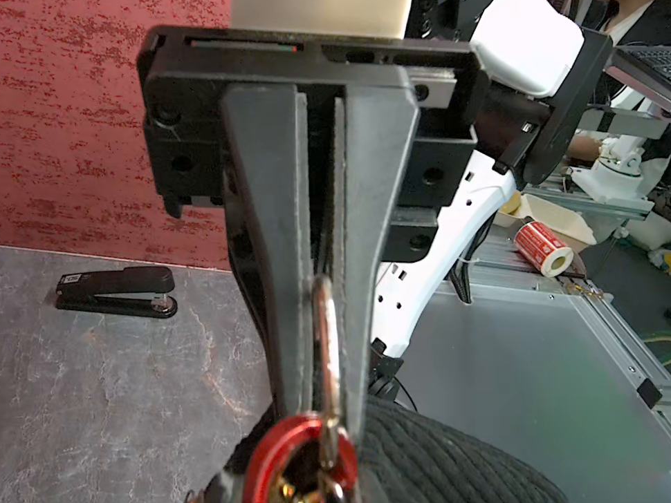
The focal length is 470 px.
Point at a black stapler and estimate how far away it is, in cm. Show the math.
Position in the image: (131, 292)
Edge pixels: (57, 287), (168, 292)
Size in pixels = √((168 - 57)² + (292 - 287)²) = 111 px
Actual size ≈ 13.9 cm
Depth = focal length × actual size / size in pixels = 470 × 13.9 / 111 = 58.9 cm
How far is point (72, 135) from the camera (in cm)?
67.0
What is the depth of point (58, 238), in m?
0.759
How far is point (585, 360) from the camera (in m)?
0.712
